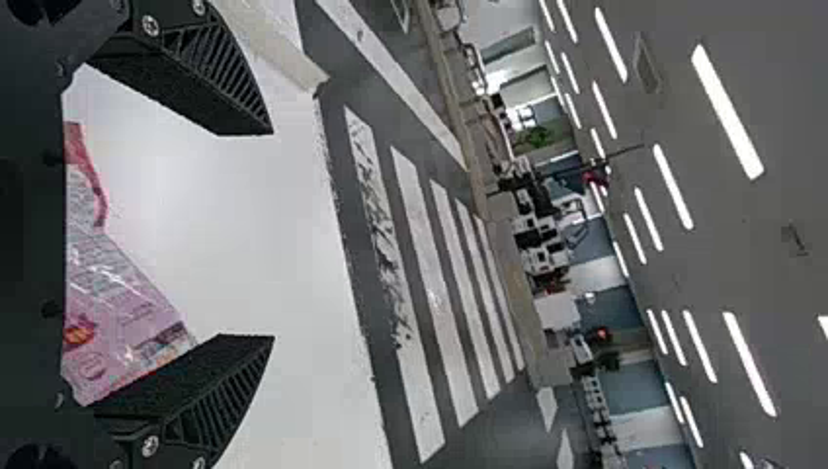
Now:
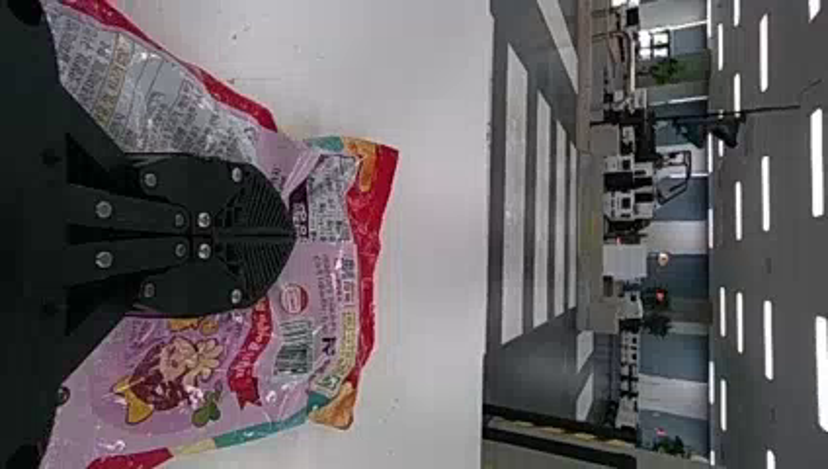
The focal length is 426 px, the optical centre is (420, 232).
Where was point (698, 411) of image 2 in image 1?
[673, 435]
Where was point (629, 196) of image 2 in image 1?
[542, 250]
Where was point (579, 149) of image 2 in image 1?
[483, 219]
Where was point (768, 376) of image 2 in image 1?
[712, 379]
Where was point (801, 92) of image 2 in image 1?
[642, 133]
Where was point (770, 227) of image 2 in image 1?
[662, 247]
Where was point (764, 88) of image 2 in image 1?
[615, 136]
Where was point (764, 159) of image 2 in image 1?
[636, 189]
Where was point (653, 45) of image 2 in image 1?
[521, 119]
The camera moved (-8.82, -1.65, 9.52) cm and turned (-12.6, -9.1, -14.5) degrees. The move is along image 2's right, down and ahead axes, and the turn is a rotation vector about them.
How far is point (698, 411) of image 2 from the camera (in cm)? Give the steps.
In image 1: (673, 435)
Lens distortion: small
With the camera's turn undone = (673, 435) rotated by (12.6, 9.1, 14.5) degrees = (693, 408)
Parallax in x = 693 - 698 = -5 px, too small to triangulate
Depth ≈ 1182.4 cm
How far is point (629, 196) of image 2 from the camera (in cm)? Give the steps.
In image 1: (542, 250)
Lens distortion: small
With the camera's turn undone = (542, 250) rotated by (12.6, 9.1, 14.5) degrees = (623, 196)
Parallax in x = 623 - 629 = -6 px, too small to triangulate
Depth ≈ 829.2 cm
